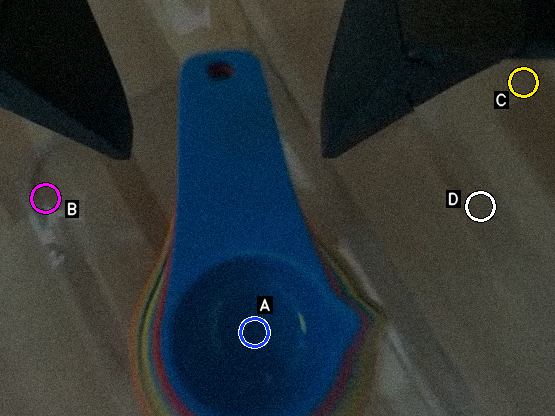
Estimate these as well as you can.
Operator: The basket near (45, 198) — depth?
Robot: About 193 mm.
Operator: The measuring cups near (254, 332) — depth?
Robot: About 115 mm.
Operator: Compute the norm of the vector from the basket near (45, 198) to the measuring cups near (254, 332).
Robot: About 140 mm.
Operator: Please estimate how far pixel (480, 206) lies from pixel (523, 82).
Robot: About 74 mm.
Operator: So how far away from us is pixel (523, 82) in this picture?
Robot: About 217 mm.
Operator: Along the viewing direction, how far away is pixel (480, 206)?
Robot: About 204 mm.
